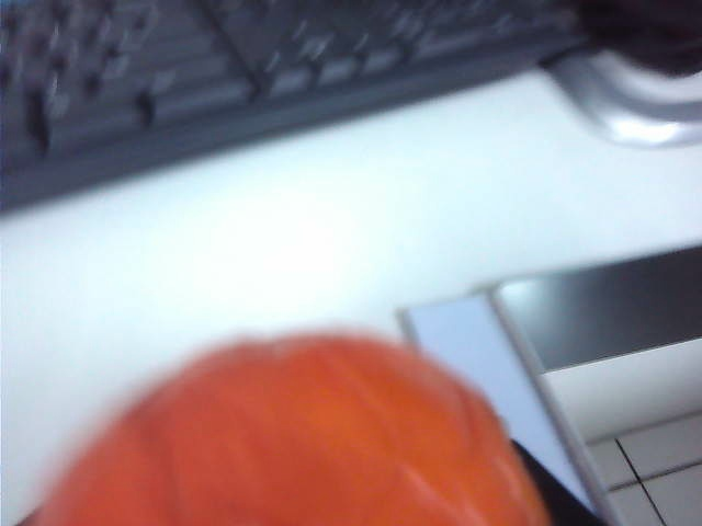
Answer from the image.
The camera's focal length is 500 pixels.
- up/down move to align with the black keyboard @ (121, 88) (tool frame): 0.048 meters up
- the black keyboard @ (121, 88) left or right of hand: left
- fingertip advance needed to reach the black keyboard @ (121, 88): 0.118 meters
